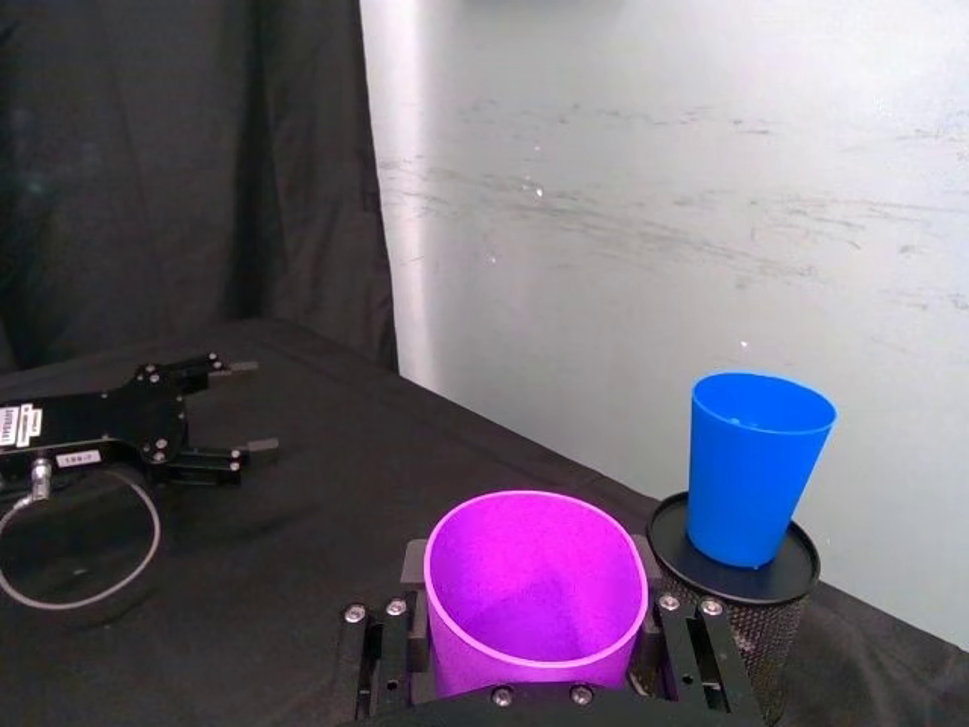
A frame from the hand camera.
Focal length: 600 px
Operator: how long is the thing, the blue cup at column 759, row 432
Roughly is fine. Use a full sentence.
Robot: The longest side of the blue cup at column 759, row 432 is approximately 4 in.
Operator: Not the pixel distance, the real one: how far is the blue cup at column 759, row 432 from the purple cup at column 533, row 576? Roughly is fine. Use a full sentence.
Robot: As the crow flies, the blue cup at column 759, row 432 to the purple cup at column 533, row 576 is 6 in.
